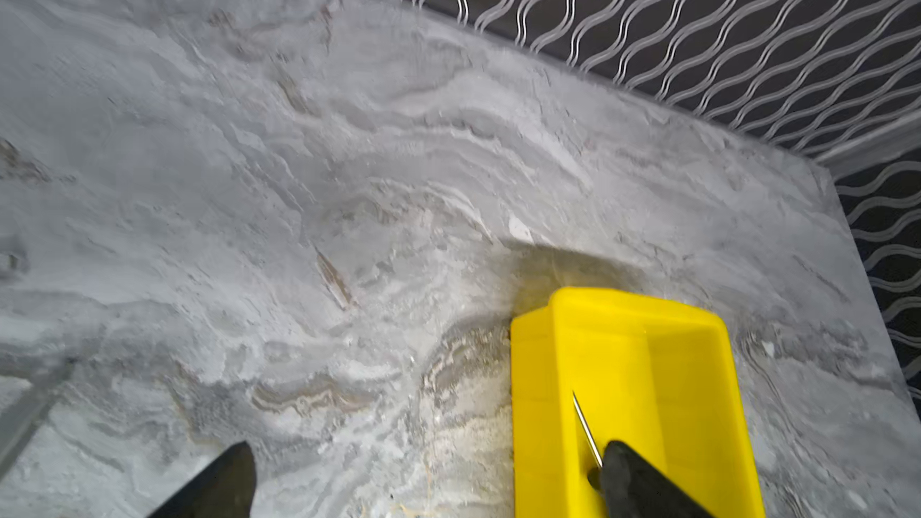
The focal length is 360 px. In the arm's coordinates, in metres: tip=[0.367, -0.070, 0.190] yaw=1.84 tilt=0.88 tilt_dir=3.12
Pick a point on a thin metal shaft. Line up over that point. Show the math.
Thin metal shaft: at (590, 450)
Where the gripper would land: (347, 434)
Error right in the picture ≈ 0.208 m
Error up in the picture ≈ -0.017 m
Picture right, in the arm's axes = (cos(yaw), sin(yaw)) = (cos(1.84), sin(1.84)) = (-0.266, 0.964)
Picture up, in the arm's axes = (-sin(yaw), cos(yaw)) = (-0.964, -0.266)
Move = error right × picture right + error up × picture up = 0.208 × (-0.266, 0.964) + (-0.017) × (-0.964, -0.266) = (-0.039, 0.205) m
Target = tip + move = (0.367, -0.070) + (-0.039, 0.205) = (0.328, 0.135) m
Distance to move = √((-0.039)² + 0.205²) = 0.209 m
Lined up before moving (within 0.02 m)? 0.209 ≥ 0.02, so no
